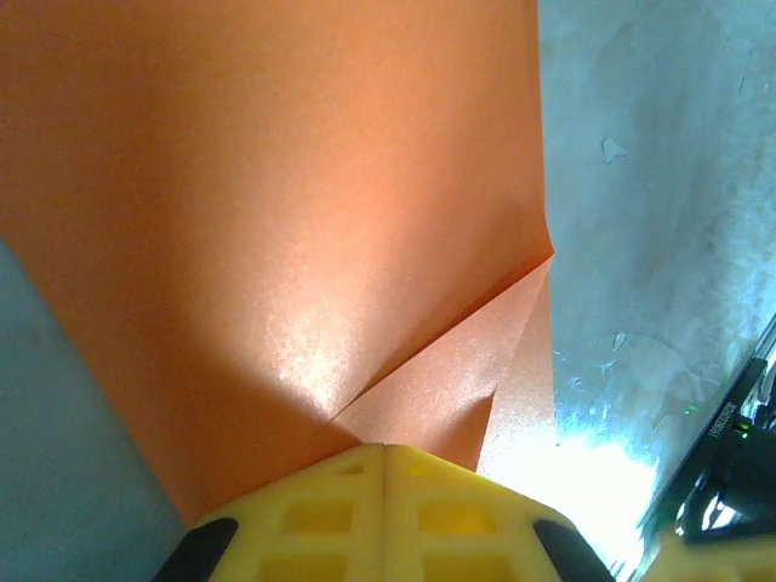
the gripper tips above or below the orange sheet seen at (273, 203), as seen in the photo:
Below.
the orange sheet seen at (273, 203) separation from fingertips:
0.06 m.
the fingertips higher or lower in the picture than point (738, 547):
Higher.
